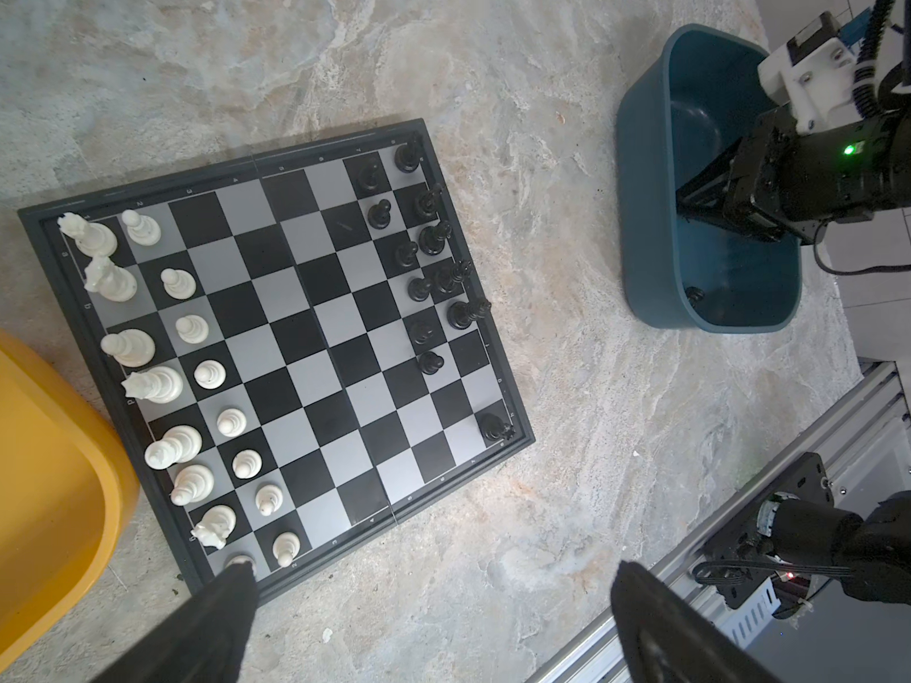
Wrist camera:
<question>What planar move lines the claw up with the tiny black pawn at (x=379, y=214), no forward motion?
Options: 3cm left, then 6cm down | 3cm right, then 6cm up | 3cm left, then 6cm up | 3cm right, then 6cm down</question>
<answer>3cm left, then 6cm up</answer>
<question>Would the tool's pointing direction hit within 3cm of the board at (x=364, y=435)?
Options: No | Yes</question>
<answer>No</answer>
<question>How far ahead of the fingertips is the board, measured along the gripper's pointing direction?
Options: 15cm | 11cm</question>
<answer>15cm</answer>
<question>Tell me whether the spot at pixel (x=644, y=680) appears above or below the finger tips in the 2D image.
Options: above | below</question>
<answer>below</answer>
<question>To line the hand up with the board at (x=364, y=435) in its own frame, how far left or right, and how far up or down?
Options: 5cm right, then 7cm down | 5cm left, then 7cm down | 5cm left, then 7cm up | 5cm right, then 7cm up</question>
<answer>5cm left, then 7cm down</answer>
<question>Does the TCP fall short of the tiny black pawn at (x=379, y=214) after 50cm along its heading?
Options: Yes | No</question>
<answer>No</answer>
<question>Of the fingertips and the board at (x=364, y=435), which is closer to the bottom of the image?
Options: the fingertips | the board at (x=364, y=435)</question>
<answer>the fingertips</answer>
